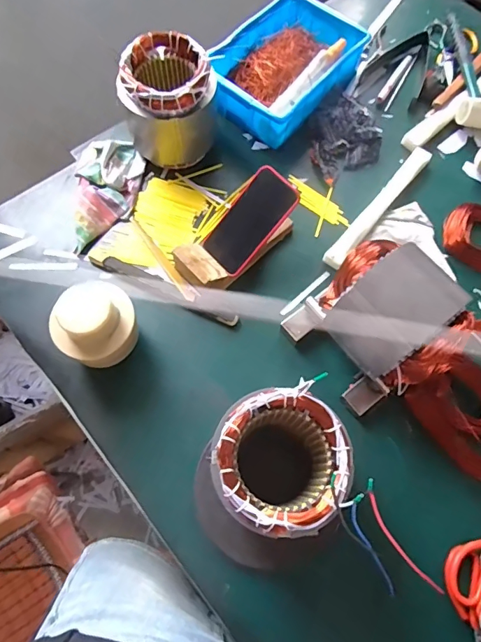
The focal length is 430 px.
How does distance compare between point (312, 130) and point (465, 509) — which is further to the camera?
point (312, 130)

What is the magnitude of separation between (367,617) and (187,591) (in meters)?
0.25

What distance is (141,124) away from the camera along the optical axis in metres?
0.75

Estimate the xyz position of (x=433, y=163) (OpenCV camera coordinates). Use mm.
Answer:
(360, -292, 805)

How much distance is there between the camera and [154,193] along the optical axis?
2.509 ft

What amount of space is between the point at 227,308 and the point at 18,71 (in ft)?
3.94

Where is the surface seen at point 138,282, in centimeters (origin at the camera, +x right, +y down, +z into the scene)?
(-16.2, -6.1, 68.5)

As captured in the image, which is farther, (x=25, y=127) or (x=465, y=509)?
(x=25, y=127)

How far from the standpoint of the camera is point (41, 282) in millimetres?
697

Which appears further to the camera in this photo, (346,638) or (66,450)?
(66,450)

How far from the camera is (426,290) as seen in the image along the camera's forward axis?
19.83 inches

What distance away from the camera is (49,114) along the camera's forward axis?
151.4 centimetres

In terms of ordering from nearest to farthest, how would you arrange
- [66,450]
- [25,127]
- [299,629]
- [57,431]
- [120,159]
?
[299,629]
[120,159]
[57,431]
[66,450]
[25,127]

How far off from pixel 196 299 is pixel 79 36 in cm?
117.6

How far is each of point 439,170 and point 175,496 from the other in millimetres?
721

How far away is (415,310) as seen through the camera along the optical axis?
1.643 ft

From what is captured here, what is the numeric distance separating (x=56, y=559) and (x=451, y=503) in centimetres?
64.2

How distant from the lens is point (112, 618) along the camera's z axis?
18.20 inches

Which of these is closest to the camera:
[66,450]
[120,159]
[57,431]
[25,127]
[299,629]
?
[299,629]

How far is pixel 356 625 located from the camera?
554 millimetres

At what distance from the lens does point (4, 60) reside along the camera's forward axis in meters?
1.28

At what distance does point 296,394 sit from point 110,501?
3.215 feet

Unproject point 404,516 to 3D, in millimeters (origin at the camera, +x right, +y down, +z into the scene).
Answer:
(222, 265, 586)
